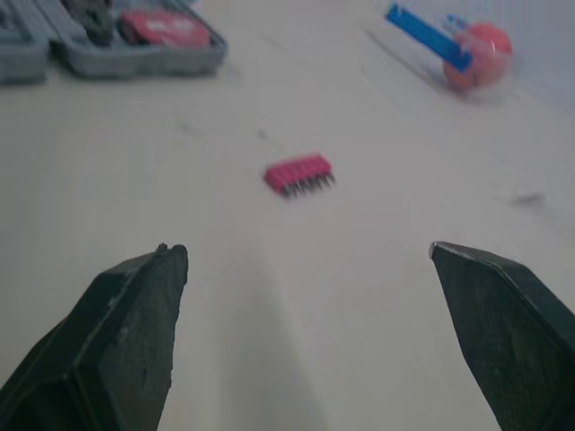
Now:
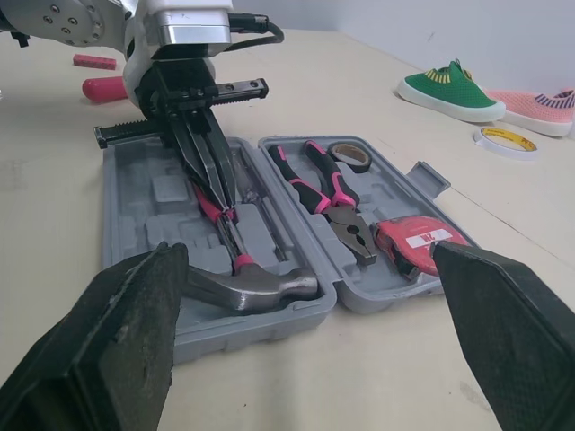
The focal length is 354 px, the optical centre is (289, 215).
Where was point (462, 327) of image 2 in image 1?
on the gripper
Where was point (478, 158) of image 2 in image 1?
[268, 3]
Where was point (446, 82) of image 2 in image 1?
out of view
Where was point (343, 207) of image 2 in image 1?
[88, 1]
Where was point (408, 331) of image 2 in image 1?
[134, 84]
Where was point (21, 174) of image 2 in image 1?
out of view
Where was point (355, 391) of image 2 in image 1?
[64, 111]
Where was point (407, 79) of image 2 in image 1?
out of view
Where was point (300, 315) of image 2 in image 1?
[3, 52]
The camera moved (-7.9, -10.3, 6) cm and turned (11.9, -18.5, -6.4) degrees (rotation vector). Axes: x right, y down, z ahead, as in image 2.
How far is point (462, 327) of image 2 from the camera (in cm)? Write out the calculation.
Match in image 1: it moves with the camera, so can't triangulate
Depth ≈ 8.5 cm
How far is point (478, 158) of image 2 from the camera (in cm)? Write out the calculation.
Match in image 1: (268, 3)
Lens distortion: small
Corrected for the turn = (268, 3) rotated by (-11.9, 18.5, 6.4) degrees = (400, 92)
Shift in x = 400 − 478 = -78 px
Pixels from centre = 400 − 289 = 111 px
Depth = (focal length × move right − pixels from centre × move ahead) ÷ shift = (354 × (-7.9) − 111 × 6) ÷ (-78) = (-2796.6 − 666) ÷ (-78) = -3462.6 ÷ (-78) = 44.4 cm
